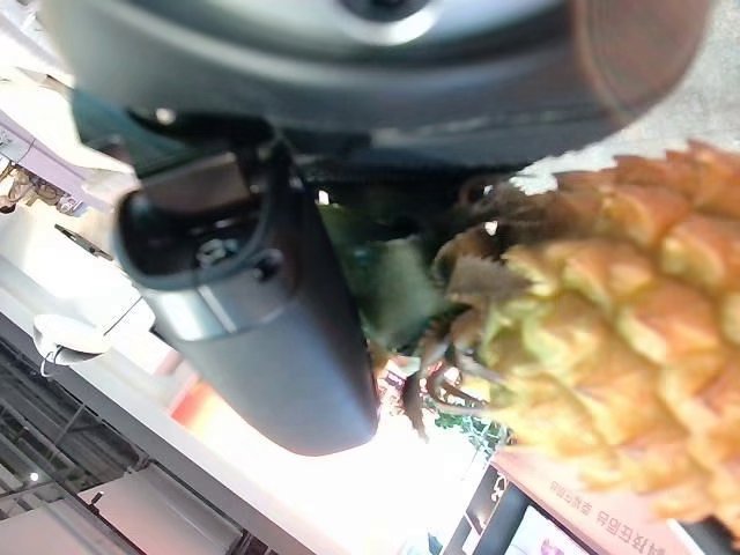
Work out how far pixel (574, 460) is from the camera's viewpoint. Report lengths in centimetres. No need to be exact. Pixel (574, 460) is at a depth of 8 centimetres.
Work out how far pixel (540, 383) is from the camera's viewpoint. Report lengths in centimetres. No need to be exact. Pixel (540, 383) is at a depth of 8 centimetres.
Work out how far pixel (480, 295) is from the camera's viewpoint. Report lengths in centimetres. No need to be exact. Pixel (480, 295) is at a depth of 8 centimetres.
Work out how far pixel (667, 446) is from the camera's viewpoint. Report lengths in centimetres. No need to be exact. Pixel (667, 446) is at a depth of 7 centimetres.
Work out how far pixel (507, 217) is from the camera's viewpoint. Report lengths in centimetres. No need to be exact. Pixel (507, 217) is at a depth of 8 centimetres.
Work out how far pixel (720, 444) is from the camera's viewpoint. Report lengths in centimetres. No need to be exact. Pixel (720, 444) is at a depth of 6 centimetres.
